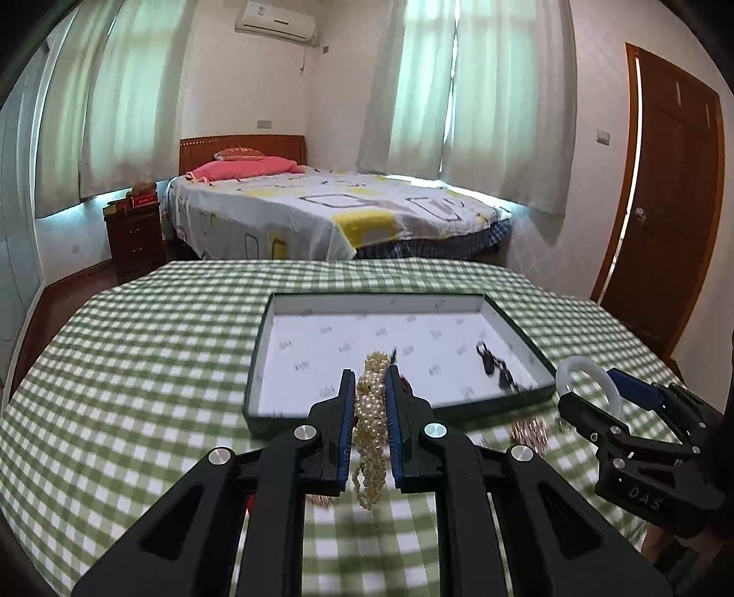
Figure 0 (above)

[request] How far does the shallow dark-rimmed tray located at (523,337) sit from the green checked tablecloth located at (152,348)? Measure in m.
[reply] 0.496 meters
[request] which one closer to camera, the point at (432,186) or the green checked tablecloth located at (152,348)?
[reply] The green checked tablecloth located at (152,348)
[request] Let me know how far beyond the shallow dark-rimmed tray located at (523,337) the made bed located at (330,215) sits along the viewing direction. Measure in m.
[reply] 0.335 meters
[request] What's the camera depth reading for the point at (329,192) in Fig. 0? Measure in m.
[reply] 1.051 meters
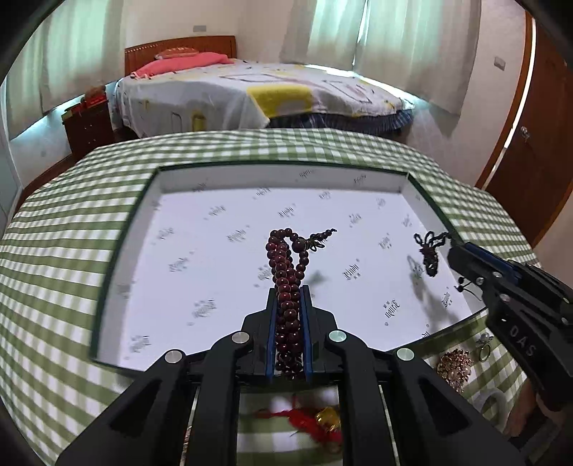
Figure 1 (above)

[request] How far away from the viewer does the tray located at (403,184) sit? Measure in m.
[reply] 0.281 meters
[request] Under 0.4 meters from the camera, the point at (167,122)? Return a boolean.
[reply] False
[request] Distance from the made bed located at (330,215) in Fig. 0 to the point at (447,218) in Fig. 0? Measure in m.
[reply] 0.638 meters
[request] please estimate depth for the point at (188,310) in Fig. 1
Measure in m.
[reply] 0.146 meters
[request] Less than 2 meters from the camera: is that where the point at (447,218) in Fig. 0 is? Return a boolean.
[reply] True
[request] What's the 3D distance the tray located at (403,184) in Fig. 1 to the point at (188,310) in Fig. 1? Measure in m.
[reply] 0.306 meters
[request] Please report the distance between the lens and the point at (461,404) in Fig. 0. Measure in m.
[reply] 0.230 meters
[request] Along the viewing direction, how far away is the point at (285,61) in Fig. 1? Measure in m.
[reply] 1.605 meters
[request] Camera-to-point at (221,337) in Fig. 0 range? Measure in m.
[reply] 0.329 meters
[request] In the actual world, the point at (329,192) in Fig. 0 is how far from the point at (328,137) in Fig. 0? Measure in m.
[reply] 1.865 meters
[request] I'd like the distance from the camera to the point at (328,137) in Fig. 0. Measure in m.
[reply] 2.426 meters
